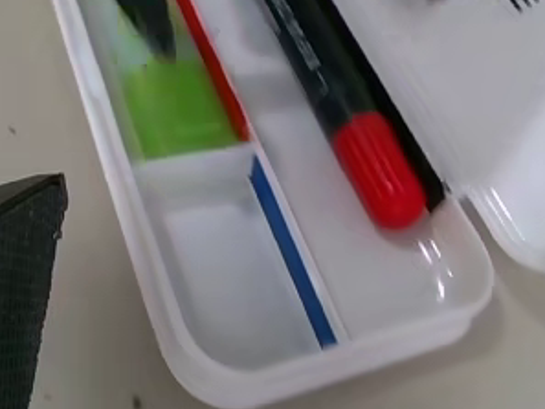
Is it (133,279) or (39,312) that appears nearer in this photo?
(39,312)

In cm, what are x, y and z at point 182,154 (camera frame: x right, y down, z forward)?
(-2.3, -1.3, 18.8)

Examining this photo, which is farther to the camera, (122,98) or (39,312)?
(122,98)

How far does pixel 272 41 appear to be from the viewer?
9.17 inches

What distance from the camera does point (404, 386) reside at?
0.180 metres

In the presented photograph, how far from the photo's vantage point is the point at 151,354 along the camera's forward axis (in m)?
0.173

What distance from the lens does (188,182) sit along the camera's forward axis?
0.194 metres

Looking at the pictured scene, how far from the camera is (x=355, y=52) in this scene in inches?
8.59

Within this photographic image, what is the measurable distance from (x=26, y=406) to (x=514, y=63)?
156 millimetres

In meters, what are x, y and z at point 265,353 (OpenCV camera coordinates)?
(-0.002, 0.035, 0.176)

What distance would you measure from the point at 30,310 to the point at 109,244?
10.2cm

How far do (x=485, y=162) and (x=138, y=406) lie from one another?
0.110 meters

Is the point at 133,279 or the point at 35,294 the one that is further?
the point at 133,279

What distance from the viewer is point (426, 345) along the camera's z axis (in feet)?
0.592

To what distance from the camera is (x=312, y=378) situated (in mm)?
167

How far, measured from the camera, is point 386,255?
195mm

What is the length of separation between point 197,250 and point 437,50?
92 mm

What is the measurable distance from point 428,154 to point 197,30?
7.7cm

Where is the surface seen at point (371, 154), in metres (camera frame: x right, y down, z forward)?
(0.027, -0.014, 0.199)

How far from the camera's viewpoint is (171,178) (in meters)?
0.192

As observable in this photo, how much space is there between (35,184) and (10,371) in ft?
0.081
